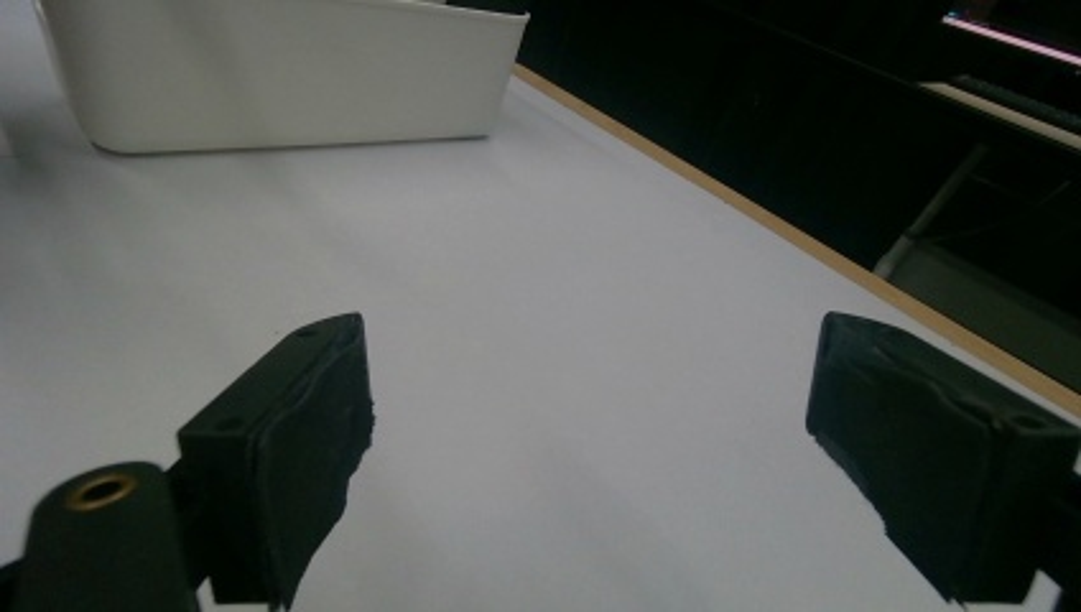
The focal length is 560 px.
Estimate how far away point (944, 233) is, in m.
1.547
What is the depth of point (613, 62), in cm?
158.6
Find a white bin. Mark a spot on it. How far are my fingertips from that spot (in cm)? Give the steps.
Where the fingertips would meet: pixel (583, 338), depth ≈ 11.2 cm
White bin: pixel (279, 77), depth ≈ 31.1 cm
Forward = object depth − fingertip depth = 31.1 − 11.2 = 19.9 cm
Right of the fingertips ≈ -15.6 cm
Down from the fingertips ≈ -13.5 cm
Distance = √(forward² + right² + down²) = √(19.9² + (-15.6)² + (-13.5)²) = 28.7 cm
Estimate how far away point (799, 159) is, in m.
1.851
